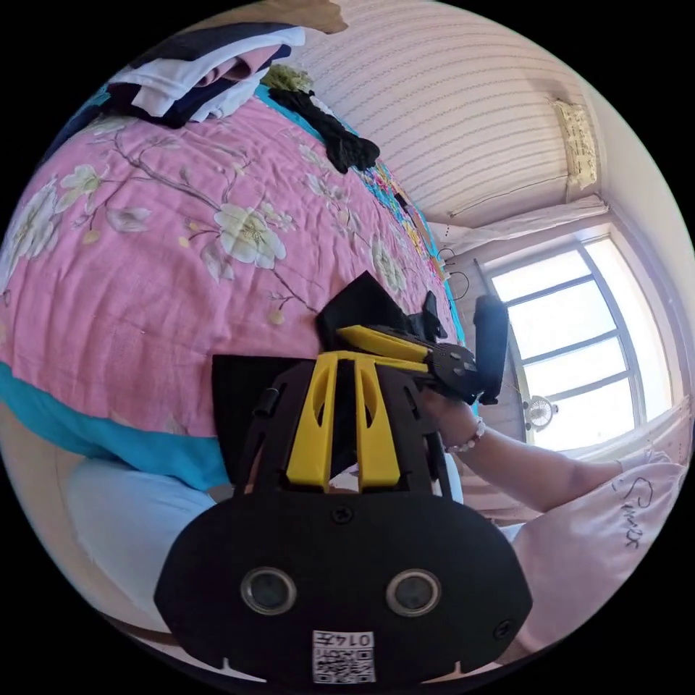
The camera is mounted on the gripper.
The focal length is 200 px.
estimated depth of the surface at column 291, row 376: 9.9 centimetres
depth excess of the surface at column 387, row 266 over the surface at column 468, row 381: 29.5 centimetres
measured depth of the surface at column 423, row 184: 129.3 centimetres
camera range to the surface at column 525, row 354: 131.4 centimetres
true distance the surface at column 517, row 415 to the surface at column 508, row 225: 168.9 centimetres
